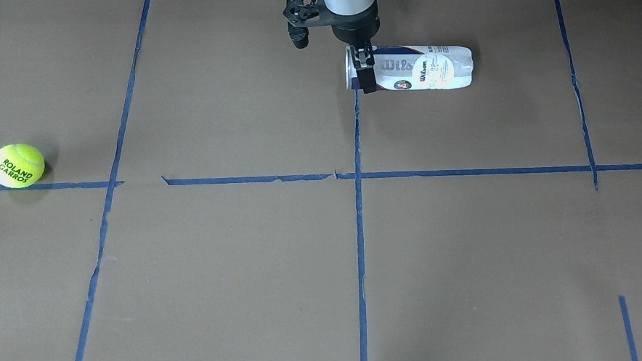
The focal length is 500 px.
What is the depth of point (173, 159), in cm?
83.2
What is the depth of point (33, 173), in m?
0.775
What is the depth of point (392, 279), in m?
0.769
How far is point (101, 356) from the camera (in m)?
0.709
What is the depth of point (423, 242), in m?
0.793
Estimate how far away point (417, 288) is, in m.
0.769
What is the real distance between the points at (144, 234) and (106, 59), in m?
0.338
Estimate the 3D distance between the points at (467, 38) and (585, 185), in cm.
34.0
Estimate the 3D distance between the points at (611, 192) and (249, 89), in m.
0.648
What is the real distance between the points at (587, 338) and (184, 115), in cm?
74.0
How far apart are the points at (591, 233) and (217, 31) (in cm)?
74.5
